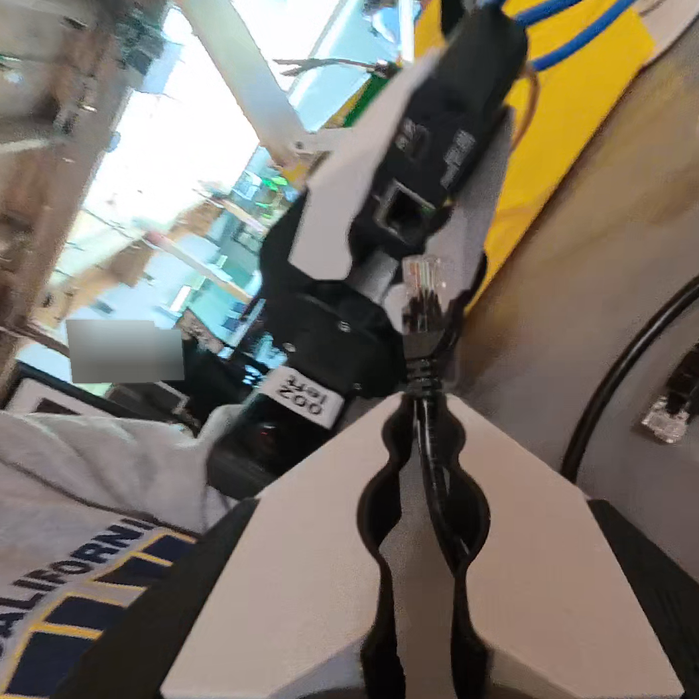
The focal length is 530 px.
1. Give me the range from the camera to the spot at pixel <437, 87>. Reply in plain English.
Approximately 0.153 m.
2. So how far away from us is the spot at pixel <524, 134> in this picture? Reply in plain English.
Around 0.374 m.
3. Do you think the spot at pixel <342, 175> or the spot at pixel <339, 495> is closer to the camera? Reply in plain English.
The spot at pixel <339, 495>.
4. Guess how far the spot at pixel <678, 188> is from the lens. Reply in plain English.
Estimated at 0.260 m.
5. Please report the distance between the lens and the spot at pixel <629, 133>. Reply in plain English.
I'd estimate 0.351 m.
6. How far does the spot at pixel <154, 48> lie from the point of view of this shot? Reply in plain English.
5.797 m or so.
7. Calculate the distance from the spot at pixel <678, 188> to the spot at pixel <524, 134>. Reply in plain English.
It's about 0.136 m.
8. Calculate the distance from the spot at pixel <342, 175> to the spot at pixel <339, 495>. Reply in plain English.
Roughly 0.139 m.
